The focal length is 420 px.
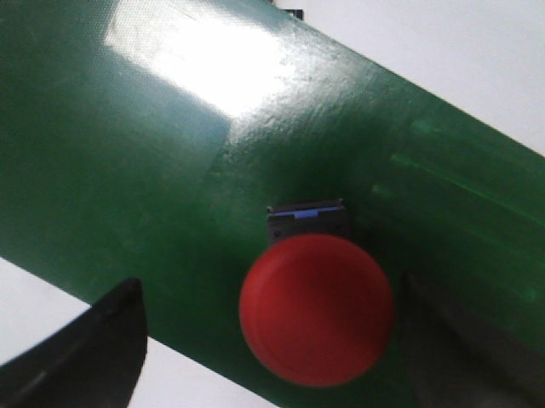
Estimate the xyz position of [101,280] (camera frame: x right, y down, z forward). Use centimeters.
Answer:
(-7.3, 3.8, 18.3)

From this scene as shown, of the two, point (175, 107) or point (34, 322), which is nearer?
point (175, 107)

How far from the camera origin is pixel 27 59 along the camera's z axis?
0.567ft

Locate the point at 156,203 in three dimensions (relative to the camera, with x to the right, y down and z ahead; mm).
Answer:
(-48, 4, 177)

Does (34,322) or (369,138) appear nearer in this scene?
(369,138)

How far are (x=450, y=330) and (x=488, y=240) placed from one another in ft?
0.329

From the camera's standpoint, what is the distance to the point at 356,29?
0.229 m

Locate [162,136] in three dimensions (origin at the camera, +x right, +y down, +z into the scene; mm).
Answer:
(-45, -24, 174)

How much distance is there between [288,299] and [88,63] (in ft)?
0.424

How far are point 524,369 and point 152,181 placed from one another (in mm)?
144

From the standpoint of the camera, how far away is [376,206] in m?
0.172

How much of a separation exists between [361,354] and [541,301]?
11.0 centimetres

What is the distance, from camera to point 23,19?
0.561ft

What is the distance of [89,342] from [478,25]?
0.236 m

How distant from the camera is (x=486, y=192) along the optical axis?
0.553ft

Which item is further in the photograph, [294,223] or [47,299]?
[47,299]

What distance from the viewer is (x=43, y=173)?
0.178 metres

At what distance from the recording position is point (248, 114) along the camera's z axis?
0.170 m

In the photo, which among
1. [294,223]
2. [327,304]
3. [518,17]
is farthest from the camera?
[518,17]

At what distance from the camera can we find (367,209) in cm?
17.2

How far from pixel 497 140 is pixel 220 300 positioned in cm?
13.0

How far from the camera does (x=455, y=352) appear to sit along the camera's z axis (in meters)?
0.084

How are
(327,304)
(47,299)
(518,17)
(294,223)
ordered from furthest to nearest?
(47,299) → (518,17) → (294,223) → (327,304)
